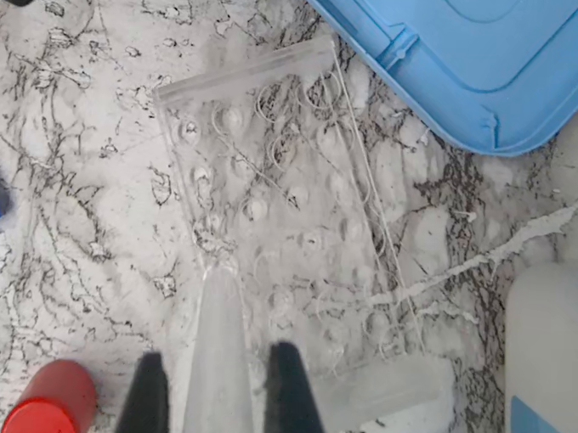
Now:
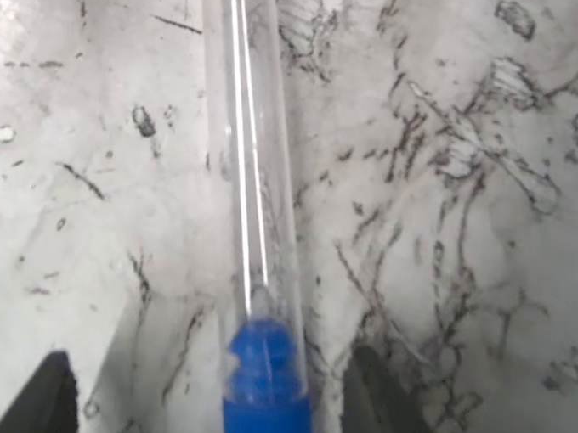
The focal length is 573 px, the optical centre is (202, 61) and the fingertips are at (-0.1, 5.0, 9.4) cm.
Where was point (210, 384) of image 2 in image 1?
out of view
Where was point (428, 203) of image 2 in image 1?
[35, 102]
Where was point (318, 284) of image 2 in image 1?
out of view
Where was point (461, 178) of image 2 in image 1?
[46, 87]
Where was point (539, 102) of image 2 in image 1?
[73, 41]
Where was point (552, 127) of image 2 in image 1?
[80, 50]
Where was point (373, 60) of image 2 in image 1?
out of view
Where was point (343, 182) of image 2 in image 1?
out of view
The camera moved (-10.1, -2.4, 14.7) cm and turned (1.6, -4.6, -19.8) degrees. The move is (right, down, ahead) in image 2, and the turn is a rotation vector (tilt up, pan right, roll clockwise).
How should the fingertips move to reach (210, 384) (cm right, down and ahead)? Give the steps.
Match in image 1: out of view, so can't triangulate
Depth ≈ 10.7 cm
Right of the camera ≈ 0.2 cm
Down from the camera ≈ 5.7 cm
Offset = (right, down, depth) − fingertips = (0.2, 5.7, 10.7) − (-0.1, 5.0, 9.4) = (0.3, 0.7, 1.3) cm
Between the fingers? maybe
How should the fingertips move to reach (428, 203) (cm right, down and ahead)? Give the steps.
Match in image 1: (35, 102)
Lens distortion: small
Without the rotation = (35, 102) rotated by (-1.6, 4.6, 19.8) degrees = (76, 67)
Shift in x = 76 − 428 = -352 px
Pixels from centre = 76 − 202 = -126 px
Depth = (focal length × move right − pixels from centre × move ahead) / shift = (573 × (-10.1) − (-126) × 14.7) / (-352) = (-5787.3 − (-1852.2)) / (-352) = -3935.1 / (-352) = 11.2 cm
Right of the camera ≈ 4.4 cm
Down from the camera ≈ 2.6 cm
Offset = (right, down, depth) − fingertips = (4.4, 2.6, 11.2) − (-0.1, 5.0, 9.4) = (4.5, -2.4, 1.8) cm
Between the fingers? no
